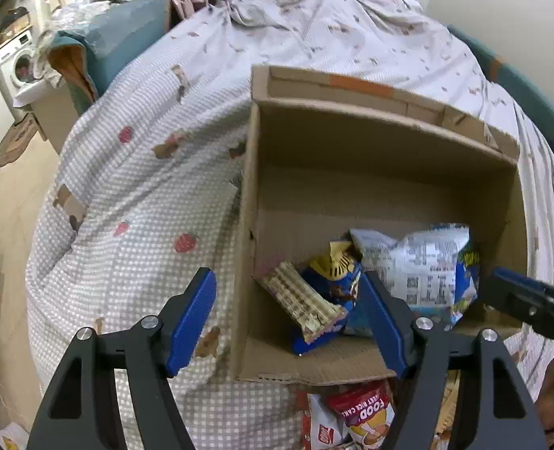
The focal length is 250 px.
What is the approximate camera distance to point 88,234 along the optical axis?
24.2 centimetres

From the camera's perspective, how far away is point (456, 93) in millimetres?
469

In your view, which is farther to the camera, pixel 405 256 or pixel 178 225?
pixel 178 225

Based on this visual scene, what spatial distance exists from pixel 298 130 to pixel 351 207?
105mm

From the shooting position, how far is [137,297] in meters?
0.209

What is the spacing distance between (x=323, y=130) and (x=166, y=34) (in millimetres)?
560

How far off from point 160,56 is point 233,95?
189 mm

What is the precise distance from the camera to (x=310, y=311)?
17.7 cm

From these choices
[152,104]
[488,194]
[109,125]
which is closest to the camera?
[488,194]

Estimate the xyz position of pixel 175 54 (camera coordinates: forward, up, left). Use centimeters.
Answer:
(34.9, 31.2, 19.4)

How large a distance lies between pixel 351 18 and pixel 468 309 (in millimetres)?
1040

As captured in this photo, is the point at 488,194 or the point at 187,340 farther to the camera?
the point at 488,194

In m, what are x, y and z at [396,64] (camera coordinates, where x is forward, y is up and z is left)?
(0.528, 0.453, -0.337)

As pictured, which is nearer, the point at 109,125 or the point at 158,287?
the point at 158,287

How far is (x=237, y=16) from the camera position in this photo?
61.8 centimetres

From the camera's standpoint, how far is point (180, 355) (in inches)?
2.74

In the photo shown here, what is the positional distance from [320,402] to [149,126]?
1.216 feet

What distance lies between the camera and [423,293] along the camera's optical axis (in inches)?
6.50

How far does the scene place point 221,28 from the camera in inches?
20.74

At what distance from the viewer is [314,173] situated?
0.819 feet

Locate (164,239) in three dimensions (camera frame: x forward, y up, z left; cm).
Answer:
(24.4, -1.7, 12.0)

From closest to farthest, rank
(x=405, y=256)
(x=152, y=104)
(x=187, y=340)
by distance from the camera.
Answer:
(x=187, y=340)
(x=405, y=256)
(x=152, y=104)

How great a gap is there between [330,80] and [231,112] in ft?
0.472
